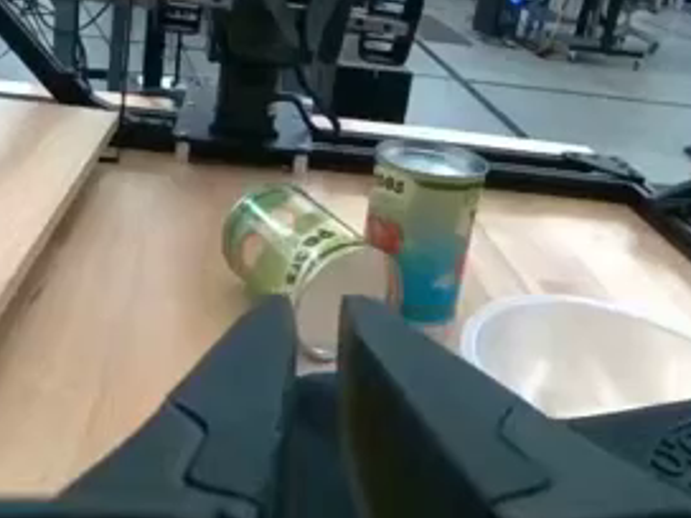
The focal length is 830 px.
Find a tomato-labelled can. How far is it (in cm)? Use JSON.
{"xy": [430, 176], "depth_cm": 47.1}
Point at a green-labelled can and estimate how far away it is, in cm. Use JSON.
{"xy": [301, 257], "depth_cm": 42.7}
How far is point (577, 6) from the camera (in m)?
5.36
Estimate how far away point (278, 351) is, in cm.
8.6
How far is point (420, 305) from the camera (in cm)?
50.3
